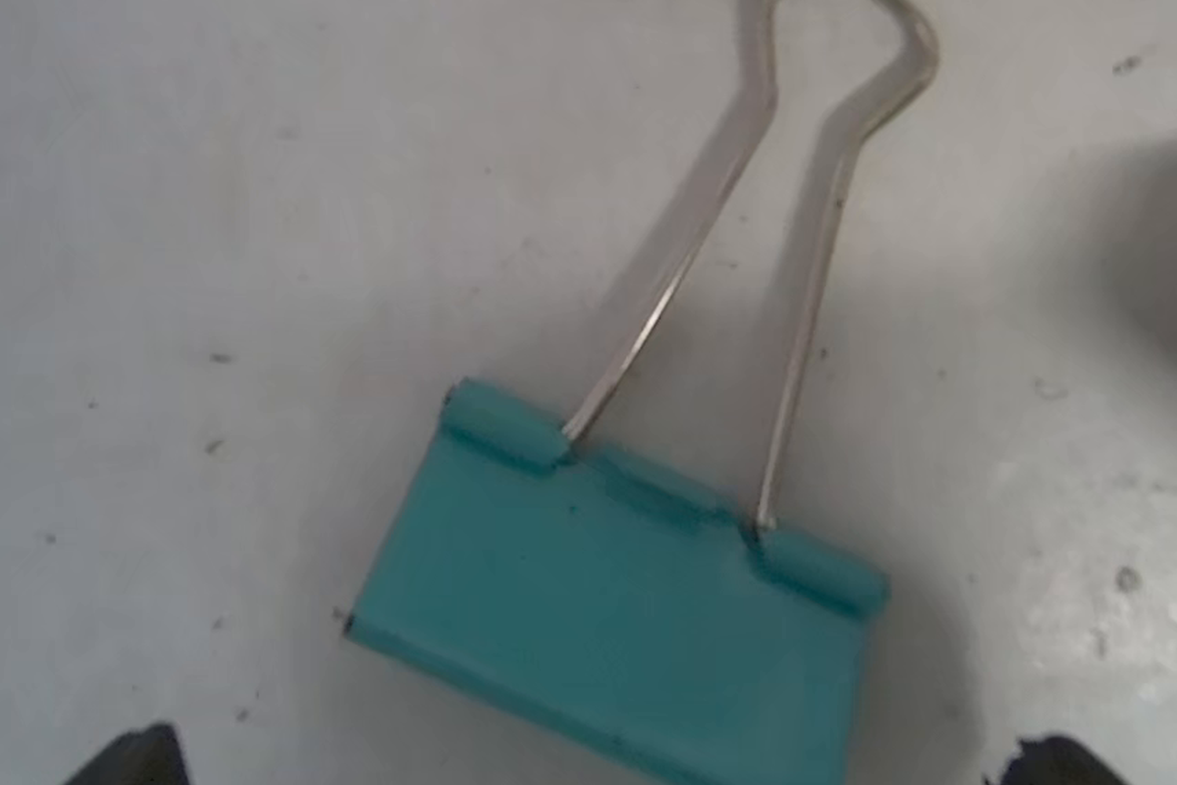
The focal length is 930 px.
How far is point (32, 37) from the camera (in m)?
0.109
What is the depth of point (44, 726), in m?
0.115
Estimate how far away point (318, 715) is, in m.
0.111
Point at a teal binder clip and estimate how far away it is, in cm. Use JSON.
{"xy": [622, 605], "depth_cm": 9.6}
